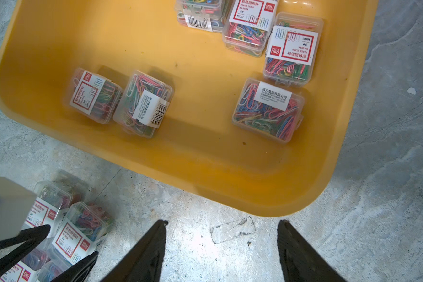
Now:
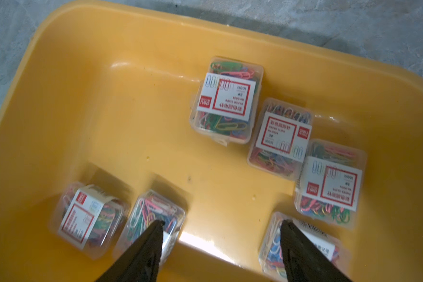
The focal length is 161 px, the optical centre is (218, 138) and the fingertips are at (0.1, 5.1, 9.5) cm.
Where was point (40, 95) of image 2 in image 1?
out of view
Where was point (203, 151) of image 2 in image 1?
[188, 42]
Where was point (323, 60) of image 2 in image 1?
out of view
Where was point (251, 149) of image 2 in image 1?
[226, 24]
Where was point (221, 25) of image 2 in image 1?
out of view
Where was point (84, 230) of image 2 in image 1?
[90, 100]
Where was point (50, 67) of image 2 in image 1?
out of view
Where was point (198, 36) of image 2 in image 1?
out of view
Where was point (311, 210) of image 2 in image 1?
[275, 73]
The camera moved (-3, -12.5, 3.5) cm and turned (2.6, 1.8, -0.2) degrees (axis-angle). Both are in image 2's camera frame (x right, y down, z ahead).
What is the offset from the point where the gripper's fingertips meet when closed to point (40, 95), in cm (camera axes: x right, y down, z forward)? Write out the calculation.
Same point in image 1: out of view, so can't triangulate
Estimated depth ≈ 17.0 cm
Right of the camera ≈ -18.9 cm
Down from the camera ≈ -4.2 cm
Offset = (right, down, depth) − fingertips = (-18.9, -4.2, 17.0) − (0.1, 5.1, 9.5) = (-19.0, -9.3, 7.5) cm
Would closing now pinch that exact spot? no
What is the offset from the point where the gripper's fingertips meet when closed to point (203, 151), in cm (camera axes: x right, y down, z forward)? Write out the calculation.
Same point in image 1: (188, 42)
Lens distortion: small, but non-square pixels can throw off triangulation
Estimated depth ≈ 18.9 cm
Right of the camera = (x − centre x) × depth ÷ focal length = (203 − 218) × 18.9 ÷ 161 = -1.8 cm
Down from the camera = (y − centre y) × depth ÷ focal length = (151 − 138) × 18.9 ÷ 161 = 1.5 cm
Offset = (right, down, depth) − fingertips = (-1.8, 1.5, 18.9) − (0.1, 5.1, 9.5) = (-1.9, -3.6, 9.4) cm
Would closing now pinch that exact spot? no
